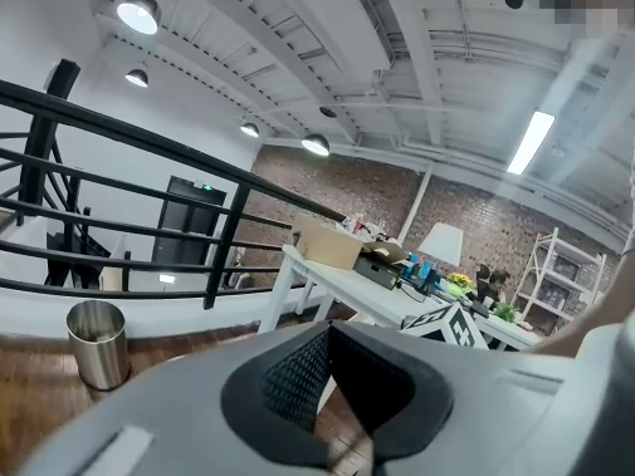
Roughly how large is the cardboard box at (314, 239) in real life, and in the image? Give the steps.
Actual size ≈ 28.4 cm
Opposite edges: (292, 230), (355, 258)
Size in the image = sqrt((355 - 292)^2 + (258 - 230)^2) = 69 px
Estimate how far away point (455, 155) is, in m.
2.577
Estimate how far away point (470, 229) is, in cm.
277.8
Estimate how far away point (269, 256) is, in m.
5.344
